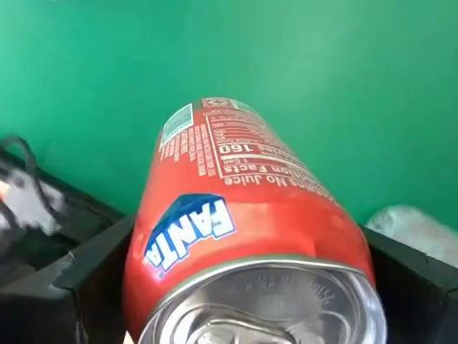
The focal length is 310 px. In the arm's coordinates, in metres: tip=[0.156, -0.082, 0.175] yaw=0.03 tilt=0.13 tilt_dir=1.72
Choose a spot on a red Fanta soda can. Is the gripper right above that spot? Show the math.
Red Fanta soda can: pixel (251, 243)
Where the gripper would land: (239, 229)
Error right in the picture ≈ -0.001 m
Error up in the picture ≈ 0.016 m (measured parallel to the ground, though from here the point appears below the landing spot)
Picture right, in the arm's axes = (cos(yaw), sin(yaw)) = (cos(0.03), sin(0.03)) = (1.000, 0.030)
Picture up, in the arm's axes = (-sin(yaw), cos(yaw)) = (-0.030, 1.000)
Move = error right × picture right + error up × picture up = -0.001 × (1.000, 0.030) + 0.016 × (-0.030, 1.000) = (-0.001, 0.016) m
New position = tip + move = (0.156, -0.082) + (-0.001, 0.016) = (0.155, -0.066) m
Length of the move = √((-0.001)² + 0.016²) = 0.016 m
Lined up (within 0.02 m)? 0.016 < 0.02, so yes
